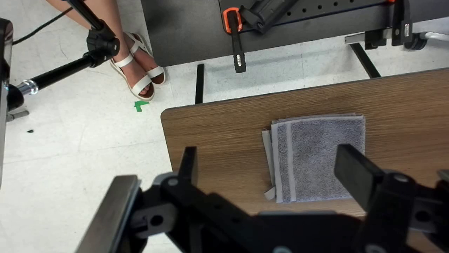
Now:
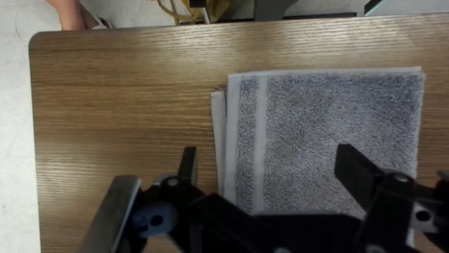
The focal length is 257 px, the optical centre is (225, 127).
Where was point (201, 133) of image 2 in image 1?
[258, 150]
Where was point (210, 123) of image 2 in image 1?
[262, 145]
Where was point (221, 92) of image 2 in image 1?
[267, 131]
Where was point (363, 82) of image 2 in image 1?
[337, 122]
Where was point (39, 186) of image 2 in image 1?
hidden
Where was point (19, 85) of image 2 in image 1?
[74, 95]
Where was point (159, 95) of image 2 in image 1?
[234, 135]
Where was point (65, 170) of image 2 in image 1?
hidden
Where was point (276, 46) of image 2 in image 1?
[293, 104]
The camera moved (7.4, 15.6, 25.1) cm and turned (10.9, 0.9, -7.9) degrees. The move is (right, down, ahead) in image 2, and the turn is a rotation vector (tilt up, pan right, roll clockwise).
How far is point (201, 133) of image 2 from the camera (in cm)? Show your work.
In image 1: (258, 150)
Lens distortion: small
With the camera's turn undone = (258, 150) rotated by (-10.9, -0.9, 7.9) degrees = (248, 205)
Shift in y = 205 - 133 = 72 px
Pixels from centre = 205 - 127 = 78 px
Depth = (focal length * move down - pixels from centre * move ahead) / shift = (257 * 15.6 - 78 * 25.1) / 72 = (4009.2 - 1957.8) / 72 = 2051.4 / 72 = 28.5 cm
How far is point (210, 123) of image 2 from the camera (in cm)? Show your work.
In image 1: (262, 145)
Lens distortion: small
With the camera's turn undone = (262, 145) rotated by (-10.9, -0.9, 7.9) degrees = (253, 200)
Shift in y = 200 - 123 = 77 px
Pixels from centre = 200 - 127 = 73 px
Depth = (focal length * move down - pixels from centre * move ahead) / shift = (257 * 15.6 - 73 * 25.1) / 77 = (4009.2 - 1832.3) / 77 = 2176.9 / 77 = 28.3 cm
